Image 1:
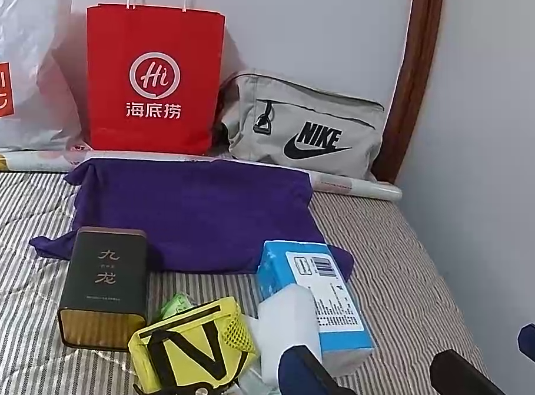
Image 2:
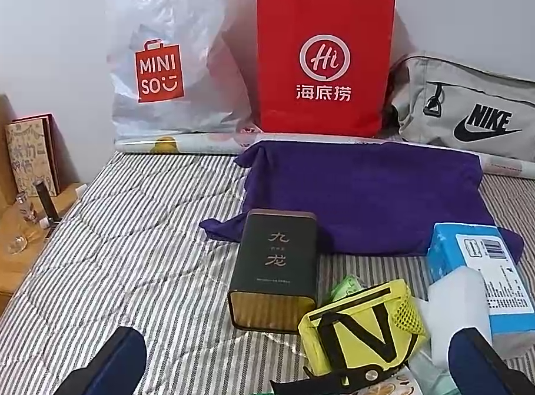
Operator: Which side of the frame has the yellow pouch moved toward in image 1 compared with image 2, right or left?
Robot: left
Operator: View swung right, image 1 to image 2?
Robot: no
